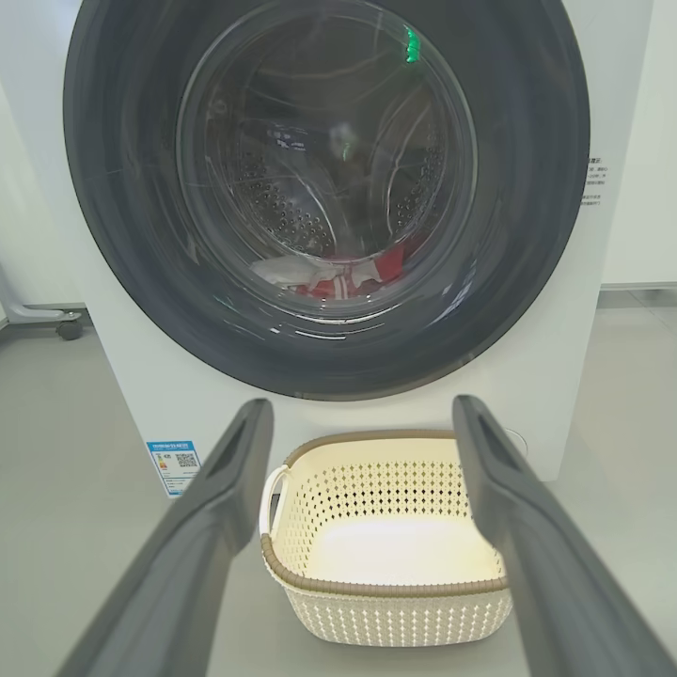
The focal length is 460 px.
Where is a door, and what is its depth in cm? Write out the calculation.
Pixel: (131, 263)
Edges: (79, 200), (579, 200)
Apparent span = 579 - 79 = 500 px
Actual span ~ 46.1 cm
Distance from the camera = focal length * actual span / apparent span = 460 * 46.1 / 500 = 42.4 cm
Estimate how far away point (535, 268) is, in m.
0.440
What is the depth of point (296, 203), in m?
0.517
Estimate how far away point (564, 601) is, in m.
0.061
